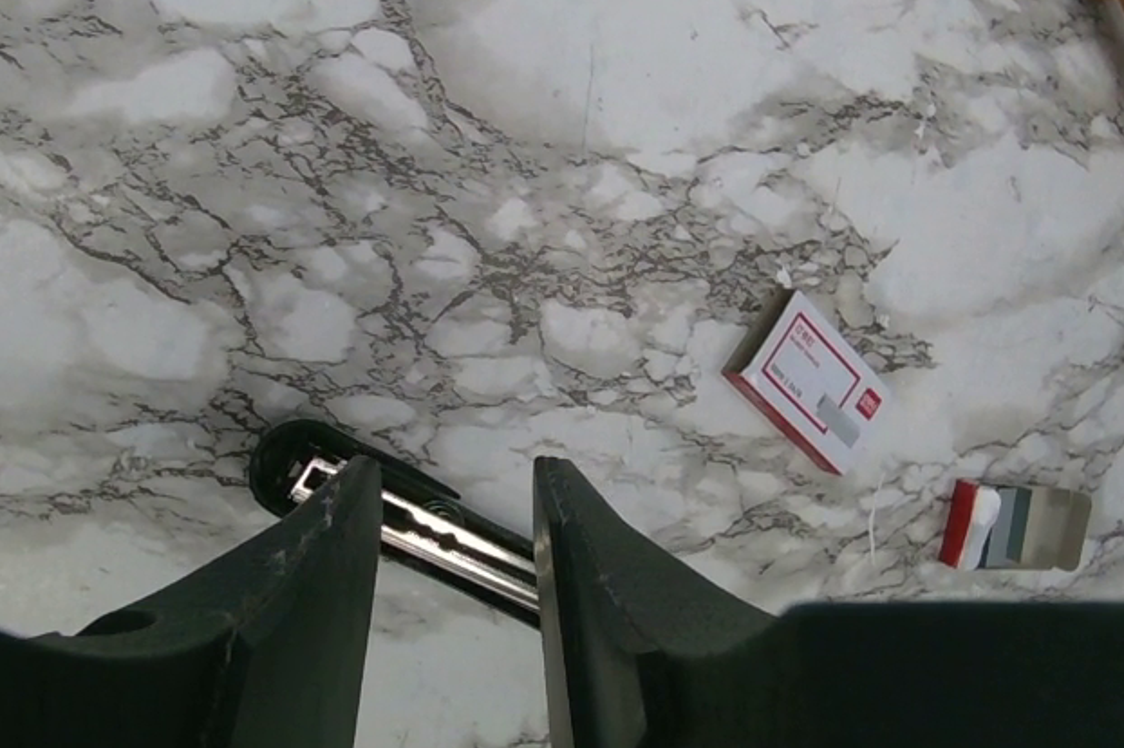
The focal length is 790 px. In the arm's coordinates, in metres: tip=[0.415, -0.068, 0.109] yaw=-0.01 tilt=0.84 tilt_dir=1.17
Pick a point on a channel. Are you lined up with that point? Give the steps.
Channel: at (447, 541)
Going straight down, the gripper lands at: (349, 407)
Error right in the image ≈ 0.021 m
Error up in the image ≈ -0.036 m
Image right, in the arm's axes = (cos(yaw), sin(yaw)) = (cos(-0.01), sin(-0.01)) = (1.000, -0.010)
Image up, in the arm's axes = (-sin(yaw), cos(yaw)) = (0.010, 1.000)
Move = error right * image right + error up * image up = 0.021 * (1.000, -0.010) + (-0.036) * (0.010, 1.000) = (0.021, -0.036) m
Target = tip + move = (0.415, -0.068) + (0.021, -0.036) = (0.436, -0.104) m
Length of the move = sqrt(0.021^2 + (-0.036)^2) = 0.042 m
Lined up (within 0.02 m)? 0.042 >= 0.02, so no
